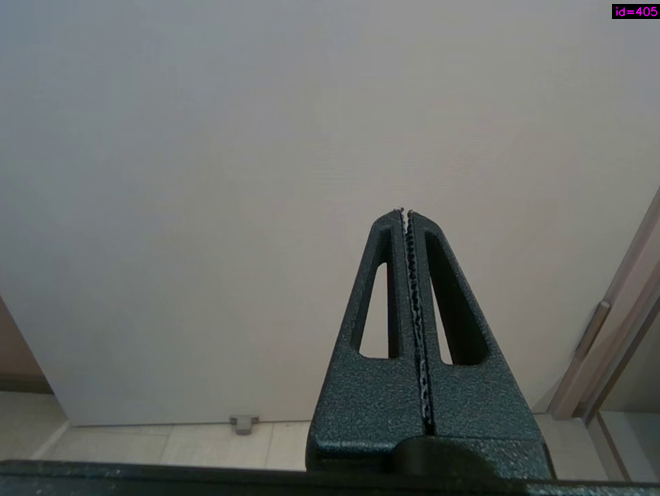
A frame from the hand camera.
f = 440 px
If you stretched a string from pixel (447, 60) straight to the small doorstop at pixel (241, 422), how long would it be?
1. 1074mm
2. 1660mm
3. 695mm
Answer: 3. 695mm
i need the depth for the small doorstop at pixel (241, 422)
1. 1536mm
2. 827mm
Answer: 2. 827mm
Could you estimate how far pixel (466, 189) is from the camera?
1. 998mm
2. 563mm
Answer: 2. 563mm
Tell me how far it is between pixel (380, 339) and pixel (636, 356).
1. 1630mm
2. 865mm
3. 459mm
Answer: 3. 459mm
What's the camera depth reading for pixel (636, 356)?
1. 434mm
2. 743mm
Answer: 2. 743mm
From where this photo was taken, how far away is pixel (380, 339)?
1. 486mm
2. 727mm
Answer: 2. 727mm
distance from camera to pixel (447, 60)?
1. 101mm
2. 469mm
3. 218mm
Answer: 2. 469mm
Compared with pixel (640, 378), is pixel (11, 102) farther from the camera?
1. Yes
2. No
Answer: 2. No
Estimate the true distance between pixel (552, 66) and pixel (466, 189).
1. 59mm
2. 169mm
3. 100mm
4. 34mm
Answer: 2. 169mm
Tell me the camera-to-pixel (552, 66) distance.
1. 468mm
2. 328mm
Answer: 1. 468mm
